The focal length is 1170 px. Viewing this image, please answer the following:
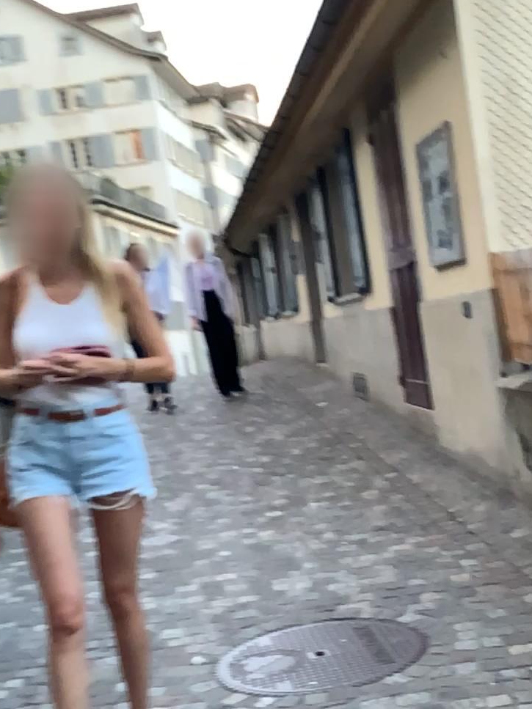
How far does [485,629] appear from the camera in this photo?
4.03 metres

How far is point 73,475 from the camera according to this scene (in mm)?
3171

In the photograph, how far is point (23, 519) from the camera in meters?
3.17

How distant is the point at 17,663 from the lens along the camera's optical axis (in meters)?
4.30

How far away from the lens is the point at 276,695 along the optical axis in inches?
144

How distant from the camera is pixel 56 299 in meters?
3.20

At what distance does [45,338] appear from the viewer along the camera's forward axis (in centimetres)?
317

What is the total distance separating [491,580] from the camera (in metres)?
4.61

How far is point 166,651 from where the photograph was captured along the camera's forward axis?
4.24 meters

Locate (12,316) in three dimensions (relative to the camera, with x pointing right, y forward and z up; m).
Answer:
(-0.69, 3.25, 0.10)
